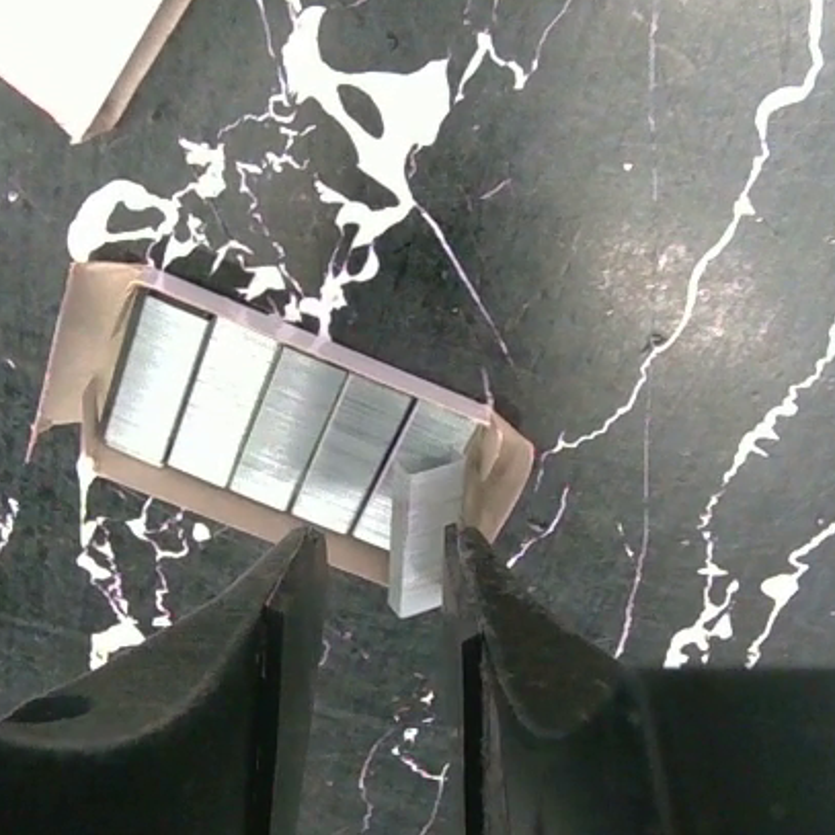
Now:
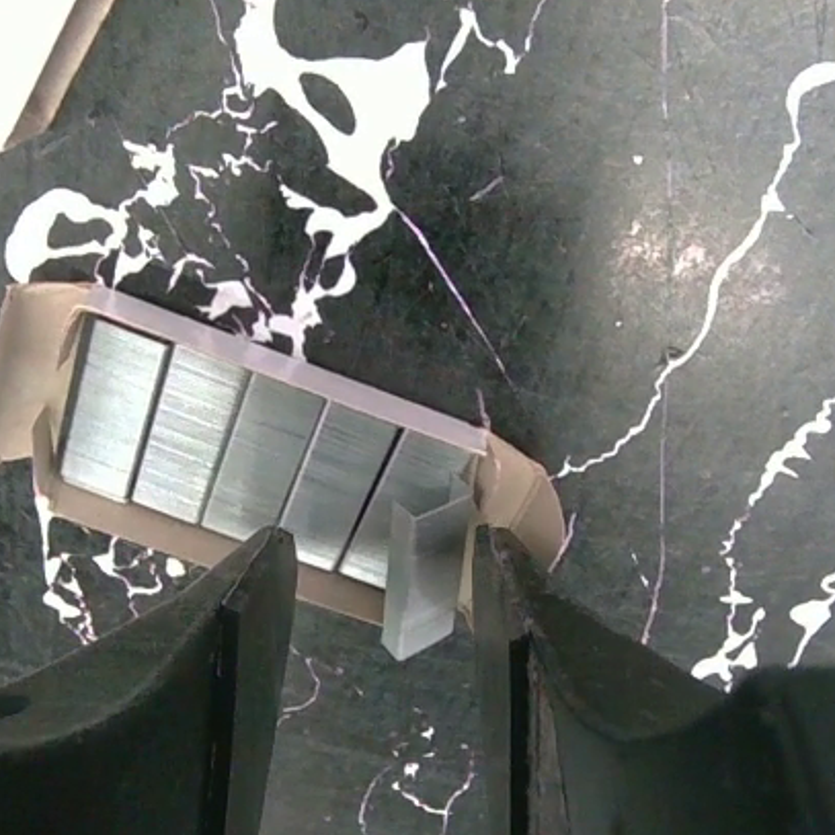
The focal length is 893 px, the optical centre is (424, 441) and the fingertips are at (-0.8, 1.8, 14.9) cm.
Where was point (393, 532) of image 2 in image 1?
[399, 494]
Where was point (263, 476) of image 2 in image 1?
[288, 444]
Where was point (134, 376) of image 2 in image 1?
[177, 349]
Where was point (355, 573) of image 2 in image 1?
[366, 536]
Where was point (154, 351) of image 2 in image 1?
[197, 326]
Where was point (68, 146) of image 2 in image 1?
[131, 143]
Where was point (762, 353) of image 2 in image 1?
[735, 342]
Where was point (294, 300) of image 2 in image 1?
[323, 285]
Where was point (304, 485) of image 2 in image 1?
[324, 452]
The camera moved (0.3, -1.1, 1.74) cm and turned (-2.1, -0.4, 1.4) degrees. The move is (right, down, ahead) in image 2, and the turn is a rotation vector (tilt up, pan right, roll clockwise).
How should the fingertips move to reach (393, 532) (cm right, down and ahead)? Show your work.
Same point in image 1: (399, 494)
Lens distortion: small
With the camera's turn undone = (399, 494) rotated by (2.1, 0.4, -1.4) degrees = (406, 462)
Shift in y = 462 - 532 = -70 px
Pixels from centre = 462 - 441 = 21 px
Depth = (focal length × move down - pixels from centre × move ahead) / shift = (893 × (-1.1) - 21 × 1.74) / (-70) = (-982.3 - 36.54) / (-70) = -1018.84 / (-70) = 14.6 cm
Right of the camera = (x - centre x) × depth / focal length = (393 - 424) × 14.6 / 893 = -0.5 cm
Down from the camera = (y - centre y) × depth / focal length = (532 - 441) × 14.6 / 893 = 1.5 cm
Offset = (right, down, depth) - fingertips = (-0.5, 1.5, 14.6) - (-0.8, 1.8, 14.9) = (0.3, -0.3, -0.3) cm
Is that point where the fingertips would close? yes
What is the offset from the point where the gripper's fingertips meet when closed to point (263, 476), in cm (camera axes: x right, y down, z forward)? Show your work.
Same point in image 1: (288, 444)
Lens distortion: small
With the camera's turn undone = (288, 444) rotated by (2.1, 0.4, -1.4) degrees = (294, 415)
Shift in y = 415 - 476 = -61 px
Pixels from centre = 415 - 441 = -26 px
Depth = (focal length × move down - pixels from centre × move ahead) / shift = (893 × (-1.1) - (-26) × 1.74) / (-61) = (-982.3 - (-45.24)) / (-61) = -937.06 / (-61) = 15.4 cm
Right of the camera = (x - centre x) × depth / focal length = (263 - 424) × 15.4 / 893 = -2.8 cm
Down from the camera = (y - centre y) × depth / focal length = (476 - 441) × 15.4 / 893 = 0.6 cm
Offset = (right, down, depth) - fingertips = (-2.8, 0.6, 15.4) - (-0.8, 1.8, 14.9) = (-2.0, -1.2, 0.5) cm
Is that point where the fingertips would close? maybe
